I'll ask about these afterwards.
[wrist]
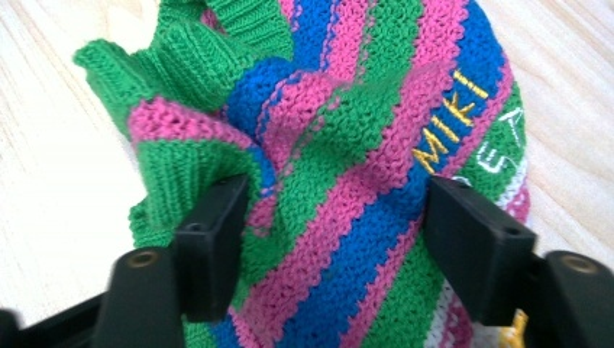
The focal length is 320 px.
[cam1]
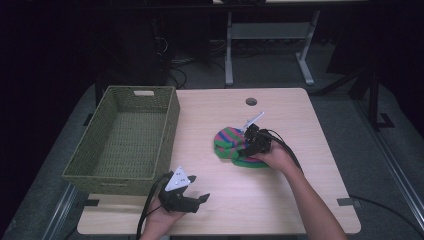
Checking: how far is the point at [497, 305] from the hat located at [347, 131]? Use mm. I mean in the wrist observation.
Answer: 51
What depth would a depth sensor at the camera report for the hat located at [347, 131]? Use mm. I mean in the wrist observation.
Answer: 81
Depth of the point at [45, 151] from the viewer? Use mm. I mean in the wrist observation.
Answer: 125
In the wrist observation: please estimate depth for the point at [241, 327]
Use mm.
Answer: 87
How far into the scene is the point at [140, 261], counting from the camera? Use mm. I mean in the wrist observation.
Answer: 61
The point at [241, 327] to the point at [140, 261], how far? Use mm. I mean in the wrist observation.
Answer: 39
